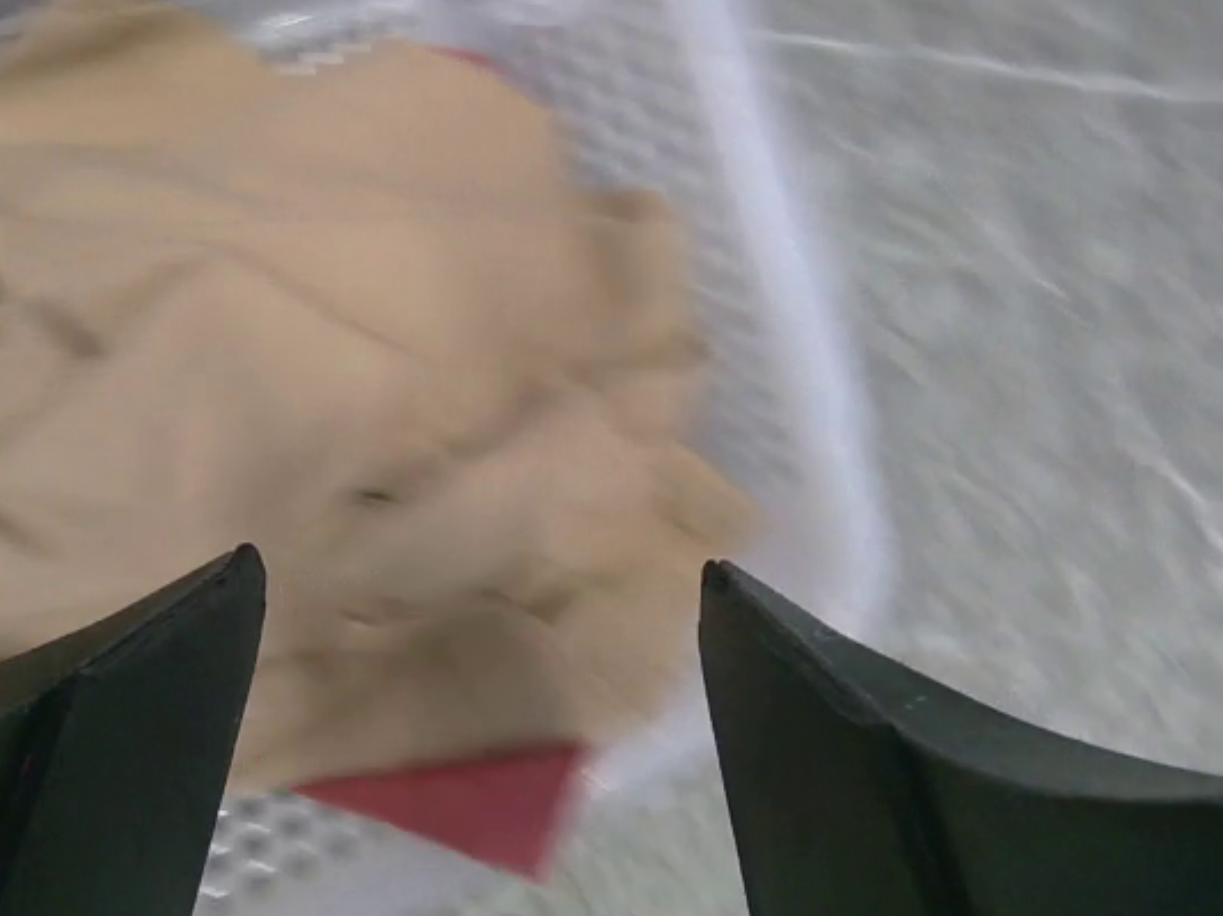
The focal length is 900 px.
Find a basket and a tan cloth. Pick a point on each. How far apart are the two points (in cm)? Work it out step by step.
Basket: at (601, 12), depth ≈ 22.0 cm
Tan cloth: at (188, 303), depth ≈ 20.6 cm
Gap across the image ≈ 12.2 cm
Depth gap = 22.0 - 20.6 = 1.4 cm
Total distance = √(gap across the image² + depth gap²) = √(12.2² + 1.4²) = 12.3 cm
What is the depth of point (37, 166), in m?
0.215
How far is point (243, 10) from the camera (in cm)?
26.3
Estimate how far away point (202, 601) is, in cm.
12.1
